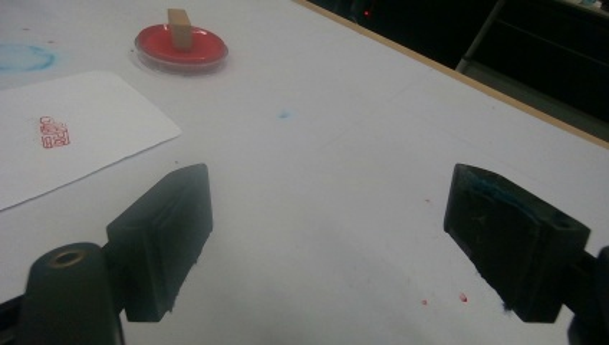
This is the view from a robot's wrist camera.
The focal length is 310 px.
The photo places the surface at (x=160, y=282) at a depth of seven centimetres.
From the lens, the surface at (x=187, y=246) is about eight centimetres away.
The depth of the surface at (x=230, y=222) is seventeen centimetres.
